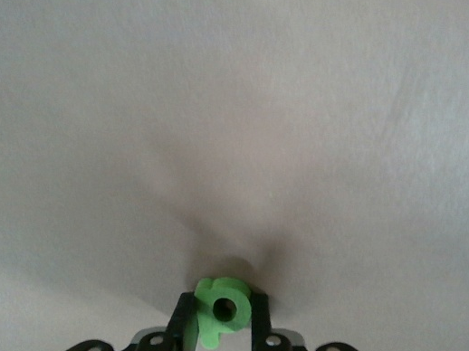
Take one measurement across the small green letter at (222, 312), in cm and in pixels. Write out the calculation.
Real span ≈ 2.3 cm
Opposite edges: (197, 314), (251, 311)
Span in the image = √((251 − 197)² + (314 − 311)²) = 54 px
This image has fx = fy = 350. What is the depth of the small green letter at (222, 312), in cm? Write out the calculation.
Depth = focal length × real span / span in the image = 350 × 2.3 / 54 = 14.9 cm
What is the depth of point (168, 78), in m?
0.127
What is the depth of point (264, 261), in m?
0.146
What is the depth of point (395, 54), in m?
0.118
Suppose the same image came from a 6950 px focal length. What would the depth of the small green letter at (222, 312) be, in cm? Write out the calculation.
Depth = focal length × real span / span in the image = 6950 × 2.3 / 54 = 296.0 cm
